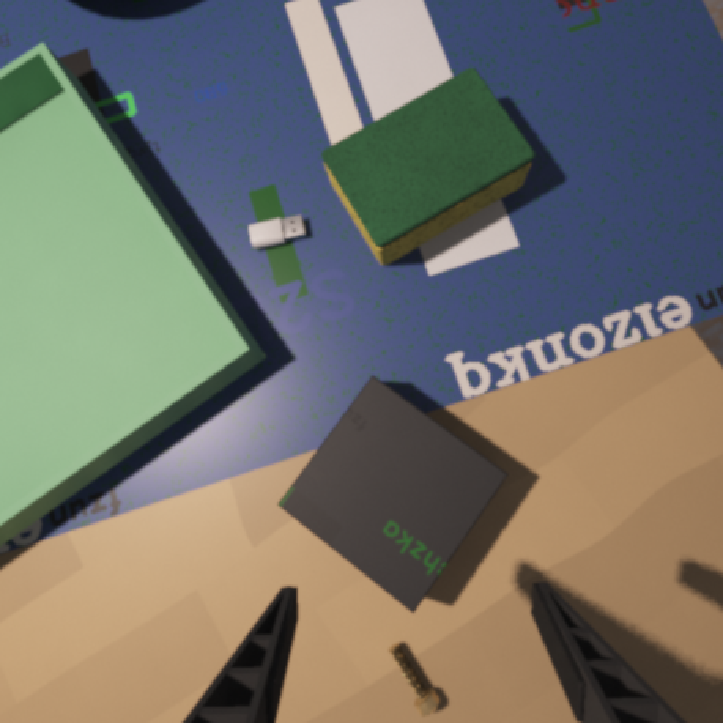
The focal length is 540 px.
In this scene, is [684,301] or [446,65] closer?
[684,301]

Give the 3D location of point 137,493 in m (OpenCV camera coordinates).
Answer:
(-0.121, 0.071, 0.302)

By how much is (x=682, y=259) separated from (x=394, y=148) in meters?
0.171

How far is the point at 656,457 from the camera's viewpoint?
0.275 m

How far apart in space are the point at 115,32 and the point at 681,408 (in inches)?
16.10

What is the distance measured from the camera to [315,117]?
320mm

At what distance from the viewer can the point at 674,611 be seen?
0.869ft

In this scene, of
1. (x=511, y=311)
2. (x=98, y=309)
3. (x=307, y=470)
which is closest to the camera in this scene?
(x=307, y=470)

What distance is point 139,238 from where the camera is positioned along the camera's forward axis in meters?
0.318

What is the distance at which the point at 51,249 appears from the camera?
0.323m

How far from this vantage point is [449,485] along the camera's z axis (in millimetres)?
255

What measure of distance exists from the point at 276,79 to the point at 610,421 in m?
0.281

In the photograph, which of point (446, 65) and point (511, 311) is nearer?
point (511, 311)

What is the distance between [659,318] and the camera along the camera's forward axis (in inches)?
11.14

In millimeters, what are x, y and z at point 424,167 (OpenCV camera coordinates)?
(33, -100, 271)

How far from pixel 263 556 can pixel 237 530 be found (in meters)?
0.020

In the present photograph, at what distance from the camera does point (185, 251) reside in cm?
28.8
